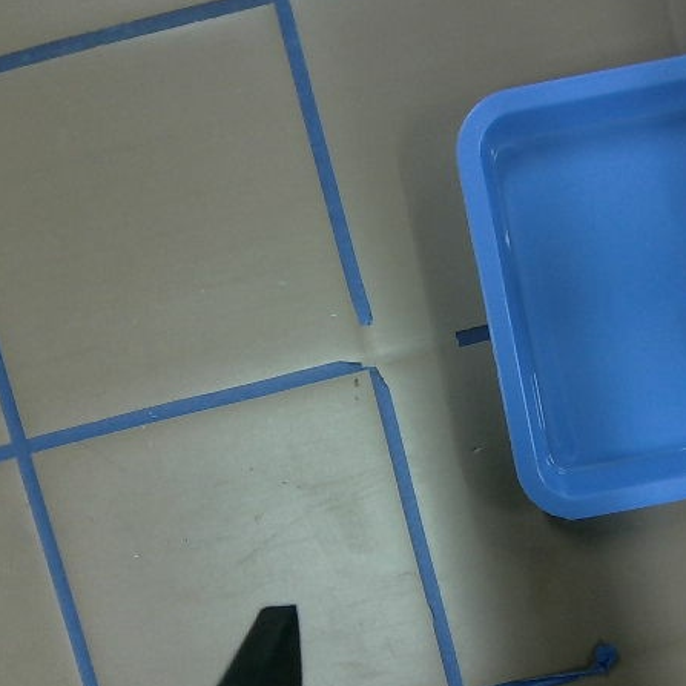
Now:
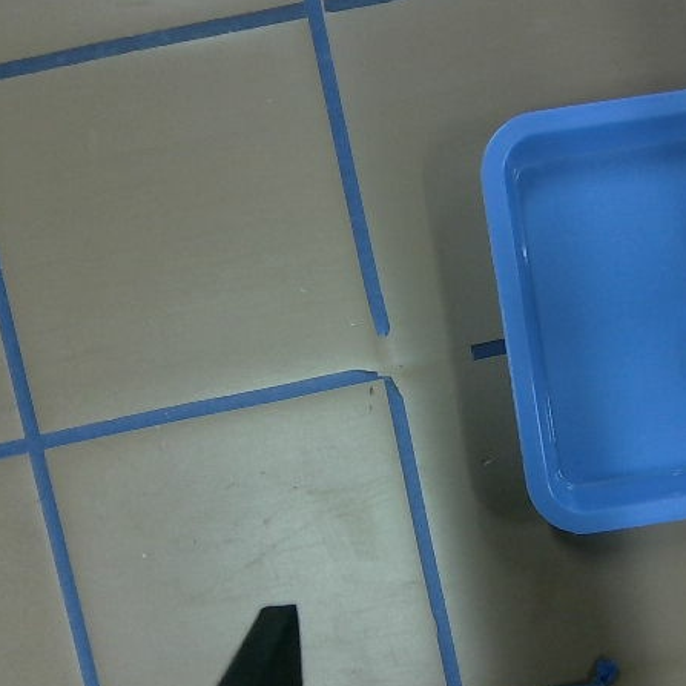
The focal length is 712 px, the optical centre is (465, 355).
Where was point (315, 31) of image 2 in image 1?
[282, 16]
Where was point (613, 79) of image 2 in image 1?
[590, 51]
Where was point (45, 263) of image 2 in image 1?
[21, 266]
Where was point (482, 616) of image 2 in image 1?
[479, 604]
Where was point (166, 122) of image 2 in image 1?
[135, 116]
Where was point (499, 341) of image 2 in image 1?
[483, 327]
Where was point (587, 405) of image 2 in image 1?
[576, 388]
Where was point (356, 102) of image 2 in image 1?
[328, 87]
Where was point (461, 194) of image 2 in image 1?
[439, 177]
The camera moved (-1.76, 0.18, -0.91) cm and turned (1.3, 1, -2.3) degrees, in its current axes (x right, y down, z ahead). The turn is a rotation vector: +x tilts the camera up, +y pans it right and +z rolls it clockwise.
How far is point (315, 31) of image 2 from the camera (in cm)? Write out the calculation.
Match in image 1: (282, 16)
Lens distortion: small
Corrected for the turn = (282, 16) rotated by (-1.3, -1, 2.3) degrees = (284, 27)
Shift in x = 284 - 315 = -31 px
Pixels from centre = 284 - 465 = -181 px
Depth = (focal length * move right - pixels from centre * move ahead) / shift = (712 * (-1.76) - (-181) * (-0.91)) / (-31) = (-1253.12 - 164.71) / (-31) = -1417.83 / (-31) = 45.7 cm
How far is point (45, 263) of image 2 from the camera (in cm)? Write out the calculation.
Match in image 1: (21, 266)
Lens distortion: small
Corrected for the turn = (21, 266) rotated by (-1.3, -1, 2.3) degrees = (9, 263)
Shift in x = 9 - 45 = -36 px
Pixels from centre = 9 - 465 = -456 px
Depth = (focal length * move right - pixels from centre * move ahead) / shift = (712 * (-1.76) - (-456) * (-0.91)) / (-36) = (-1253.12 - 414.96) / (-36) = -1668.08 / (-36) = 46.3 cm
